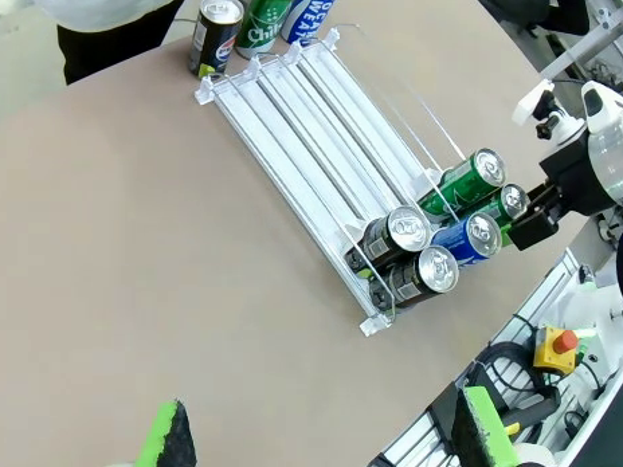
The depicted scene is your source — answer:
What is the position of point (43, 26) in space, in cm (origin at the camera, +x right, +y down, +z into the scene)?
(-97.6, -79.4, 150.4)

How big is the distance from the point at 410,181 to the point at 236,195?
0.827 ft

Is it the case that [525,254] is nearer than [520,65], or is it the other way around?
[525,254]

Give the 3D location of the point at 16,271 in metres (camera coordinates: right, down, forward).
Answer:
(-0.319, 0.037, 0.459)

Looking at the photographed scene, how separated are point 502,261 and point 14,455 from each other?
70.5 cm

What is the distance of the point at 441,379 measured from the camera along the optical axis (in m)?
0.607

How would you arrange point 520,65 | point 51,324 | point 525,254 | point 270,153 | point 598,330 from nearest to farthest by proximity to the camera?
1. point 51,324
2. point 270,153
3. point 525,254
4. point 598,330
5. point 520,65

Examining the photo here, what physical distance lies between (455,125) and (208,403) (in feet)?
1.886

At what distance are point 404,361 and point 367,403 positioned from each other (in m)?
0.075

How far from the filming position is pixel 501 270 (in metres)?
0.707

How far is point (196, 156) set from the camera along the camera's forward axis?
1.905 ft

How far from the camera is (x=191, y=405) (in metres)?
0.485

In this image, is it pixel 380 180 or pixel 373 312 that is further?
pixel 380 180

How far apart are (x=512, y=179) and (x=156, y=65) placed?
0.590 meters

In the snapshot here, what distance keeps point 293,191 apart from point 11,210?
34.1 cm

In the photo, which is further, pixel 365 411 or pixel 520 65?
pixel 520 65

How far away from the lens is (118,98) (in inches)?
22.33

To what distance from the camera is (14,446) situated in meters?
0.400

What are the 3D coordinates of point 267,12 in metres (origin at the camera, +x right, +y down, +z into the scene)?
(-0.052, -0.280, 0.570)

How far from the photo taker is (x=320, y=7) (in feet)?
2.070

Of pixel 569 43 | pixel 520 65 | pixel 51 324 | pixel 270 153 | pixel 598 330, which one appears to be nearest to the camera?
pixel 51 324

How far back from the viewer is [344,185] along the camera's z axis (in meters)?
0.638

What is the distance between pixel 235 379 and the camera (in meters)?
0.512
